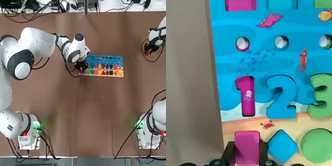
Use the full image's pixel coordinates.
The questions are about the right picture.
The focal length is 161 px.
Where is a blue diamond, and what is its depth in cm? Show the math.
Pixel: (283, 145)
Endpoints: (272, 155), (291, 137)
Apparent size = √((291 - 272)² + (155 - 137)²) = 26 px
Physical size ≈ 2.7 cm
Distance from the camera = focal length × physical size / apparent size = 161 × 2.7 / 26 = 16.7 cm
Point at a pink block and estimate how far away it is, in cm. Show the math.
Pixel: (246, 147)
Endpoints: (247, 130), (247, 165)
Apparent size = 165 - 130 = 35 px
Physical size ≈ 3.2 cm
Distance from the camera = focal length × physical size / apparent size = 161 × 3.2 / 35 = 14.7 cm
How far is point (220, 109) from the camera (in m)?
0.16
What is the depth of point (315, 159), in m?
0.17
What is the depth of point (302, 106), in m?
0.16
